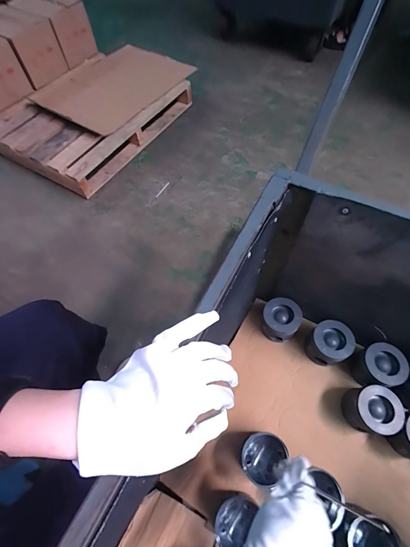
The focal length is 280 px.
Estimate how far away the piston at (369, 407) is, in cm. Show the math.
Edge pixels: (341, 410), (405, 410)
Actual span ≈ 12.7 cm
Span in pixels = 405 − 341 = 64 px
Distance from the camera = focal length × actual span / span in pixels = 280 × 12.7 / 64 = 55.6 cm
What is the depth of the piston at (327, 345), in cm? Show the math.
Edge pixels: (304, 343), (355, 343)
Actual span ≈ 11.3 cm
Span in pixels = 355 − 304 = 51 px
Distance from the camera = focal length × actual span / span in pixels = 280 × 11.3 / 51 = 62.0 cm
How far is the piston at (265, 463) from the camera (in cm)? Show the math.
Edge pixels: (264, 432), (264, 487)
Actual span ≈ 10.6 cm
Span in pixels = 487 − 432 = 55 px
Distance from the camera = focal length × actual span / span in pixels = 280 × 10.6 / 55 = 54.0 cm
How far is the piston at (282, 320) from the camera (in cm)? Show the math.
Edge pixels: (282, 297), (282, 342)
Actual span ≈ 10.6 cm
Span in pixels = 342 − 297 = 45 px
Distance from the camera = focal length × actual span / span in pixels = 280 × 10.6 / 45 = 66.0 cm
